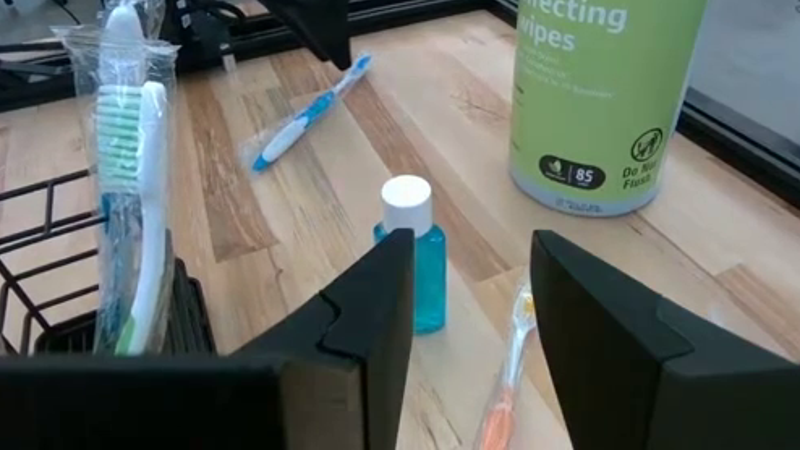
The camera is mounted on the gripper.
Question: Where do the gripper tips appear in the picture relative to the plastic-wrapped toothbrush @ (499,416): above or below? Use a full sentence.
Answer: The gripper tips appear above the plastic-wrapped toothbrush @ (499,416) in the picture.

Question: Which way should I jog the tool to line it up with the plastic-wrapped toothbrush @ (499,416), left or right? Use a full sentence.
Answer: In this image, the plastic-wrapped toothbrush @ (499,416) sits on the gripper's right.

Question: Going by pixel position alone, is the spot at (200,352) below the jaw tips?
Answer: Yes.

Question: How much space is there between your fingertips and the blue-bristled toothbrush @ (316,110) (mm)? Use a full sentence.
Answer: Measured from the fingertips, the blue-bristled toothbrush @ (316,110) is 366 millimeters away.

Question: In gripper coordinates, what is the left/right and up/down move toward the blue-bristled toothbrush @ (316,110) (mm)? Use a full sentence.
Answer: The alignment correction needed for the blue-bristled toothbrush @ (316,110) in the gripper frame is 102 millimeters left and 64 millimeters down.

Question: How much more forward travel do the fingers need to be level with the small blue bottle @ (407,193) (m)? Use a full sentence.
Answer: Along where the gripper points, the separation between its tips and the small blue bottle @ (407,193) is 0.119 meters.

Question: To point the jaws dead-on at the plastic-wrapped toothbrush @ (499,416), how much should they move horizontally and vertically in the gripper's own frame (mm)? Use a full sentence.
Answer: The alignment correction needed for the plastic-wrapped toothbrush @ (499,416) in the end effector's frame is 25 millimeters right and 139 millimeters down.

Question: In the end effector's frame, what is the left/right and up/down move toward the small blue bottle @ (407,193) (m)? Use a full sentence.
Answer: The sideways and vertical offset from the gripper's axis to the small blue bottle @ (407,193) is 0.017 meters left and 0.041 meters down.

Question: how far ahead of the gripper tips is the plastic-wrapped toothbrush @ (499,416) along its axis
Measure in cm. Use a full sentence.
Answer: For the fingertips to be even with the plastic-wrapped toothbrush @ (499,416), the arm must advance 8.8 centimeters.

